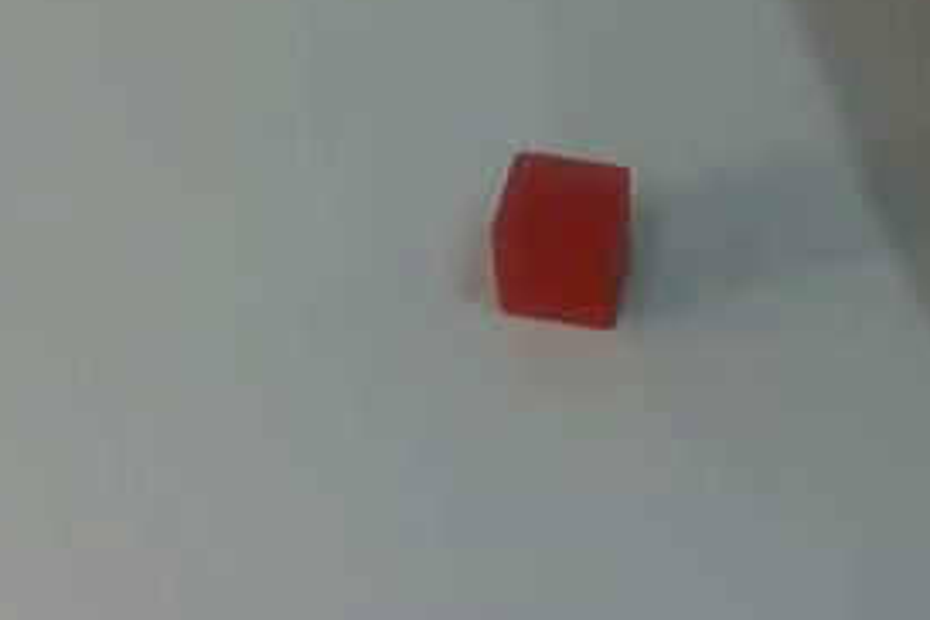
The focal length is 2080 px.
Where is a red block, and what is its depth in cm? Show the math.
Pixel: (567, 206)
Edge pixels: (553, 319), (565, 156)
Span in the image = √((565 − 553)² + (319 − 156)²) = 163 px
True span ≈ 3.9 cm
Depth = focal length × true span ÷ span in the image = 2080 × 3.9 ÷ 163 = 49.8 cm
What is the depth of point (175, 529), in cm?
46.4
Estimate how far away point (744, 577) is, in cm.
45.1
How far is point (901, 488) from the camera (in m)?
0.46
